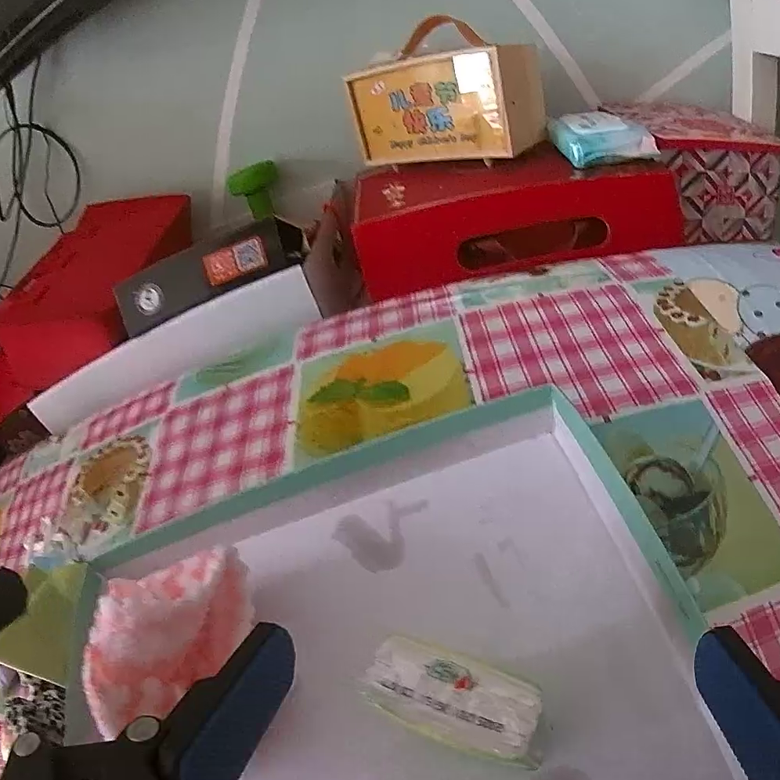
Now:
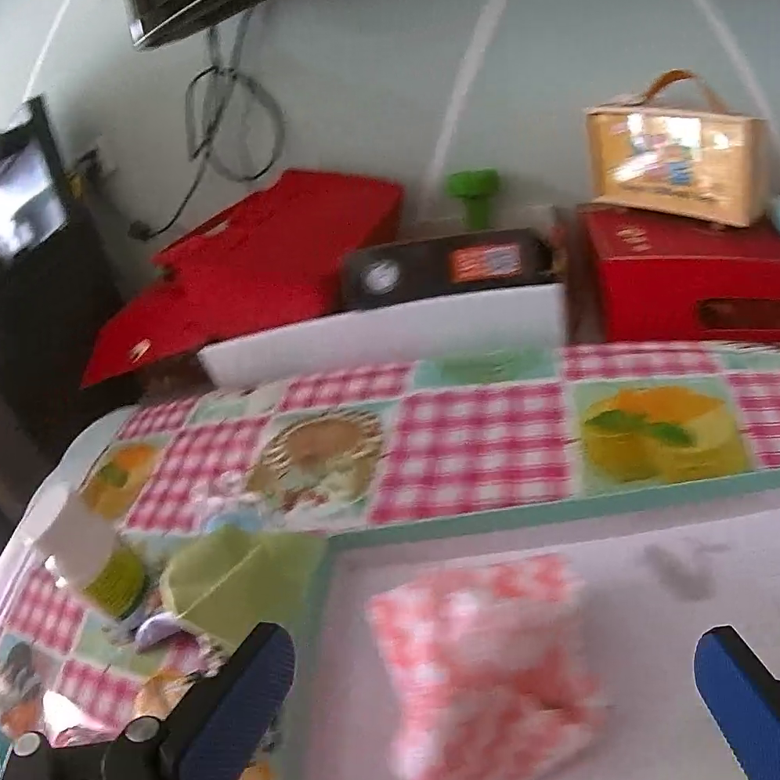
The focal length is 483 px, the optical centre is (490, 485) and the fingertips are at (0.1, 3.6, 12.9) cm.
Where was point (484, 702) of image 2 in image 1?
[133, 694]
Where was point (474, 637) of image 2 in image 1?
[111, 636]
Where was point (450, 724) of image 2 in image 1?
[112, 714]
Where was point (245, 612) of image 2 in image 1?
[37, 646]
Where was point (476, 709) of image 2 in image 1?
[128, 700]
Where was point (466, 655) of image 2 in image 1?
[109, 653]
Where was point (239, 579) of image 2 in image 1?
[28, 616]
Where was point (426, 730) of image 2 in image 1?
[103, 723]
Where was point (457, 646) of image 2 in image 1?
[102, 646]
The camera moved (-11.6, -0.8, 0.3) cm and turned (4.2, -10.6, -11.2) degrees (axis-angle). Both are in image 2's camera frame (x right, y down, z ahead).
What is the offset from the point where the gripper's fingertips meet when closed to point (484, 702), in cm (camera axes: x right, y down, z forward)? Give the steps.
Match in image 1: (133, 694)
Lens distortion: too large to triangulate
Depth by eye ~ 15.8 cm
Right of the camera ~ -0.2 cm
Down from the camera ~ 7.6 cm
Offset = (right, down, depth) - fingertips = (-0.2, 7.6, 15.8) - (0.1, 3.6, 12.9) = (-0.3, 4.0, 2.9) cm
Between the fingers? no
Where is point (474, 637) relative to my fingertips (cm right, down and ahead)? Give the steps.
Match in image 1: (111, 636)
Lens distortion: too large to triangulate
Depth by eye ~ 16.4 cm
Right of the camera ~ -0.6 cm
Down from the camera ~ 5.3 cm
Offset = (right, down, depth) - fingertips = (-0.6, 5.3, 16.4) - (0.1, 3.6, 12.9) = (-0.7, 1.7, 3.5) cm
Between the fingers? no
